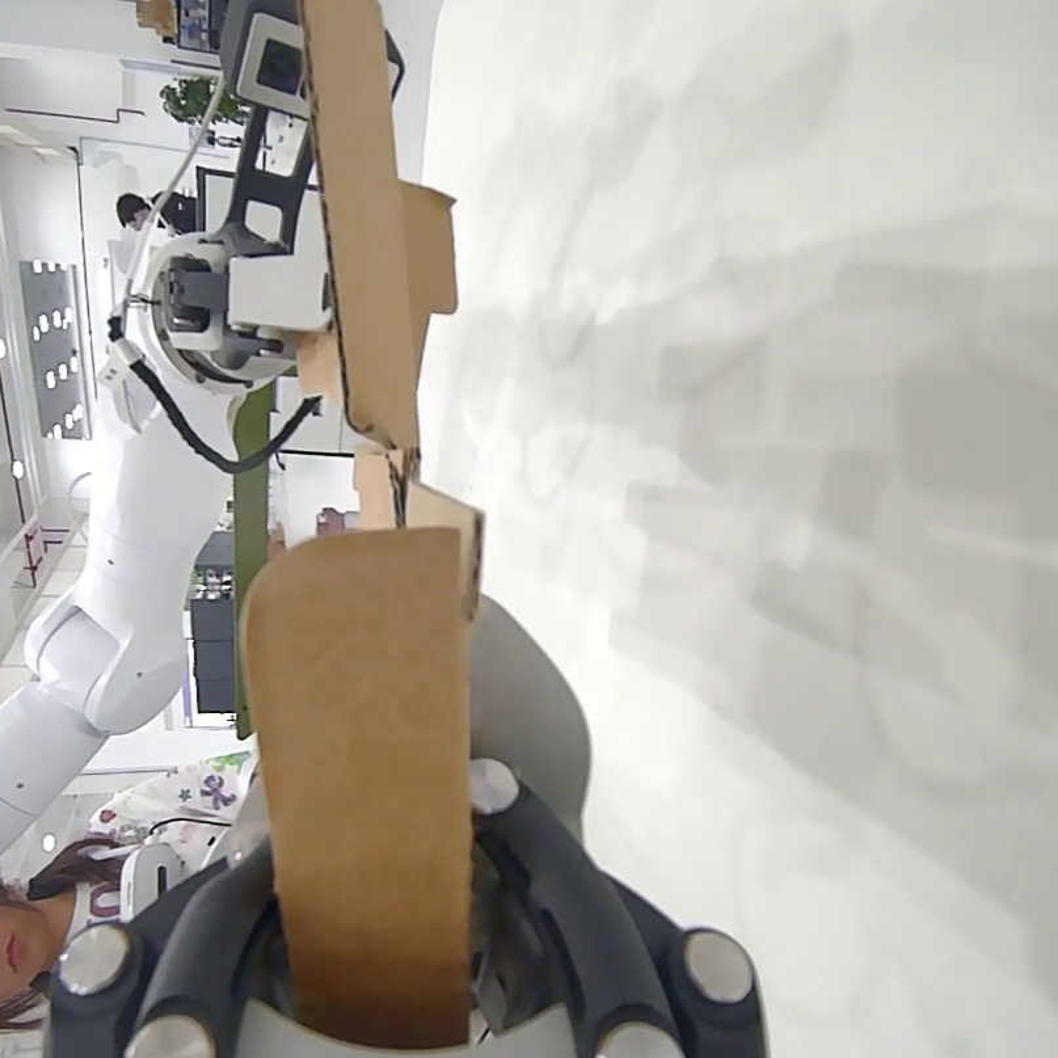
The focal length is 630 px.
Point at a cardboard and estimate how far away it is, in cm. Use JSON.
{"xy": [354, 639], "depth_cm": 7.1}
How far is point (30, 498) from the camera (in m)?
6.189
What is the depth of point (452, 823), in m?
0.075
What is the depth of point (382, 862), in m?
0.076
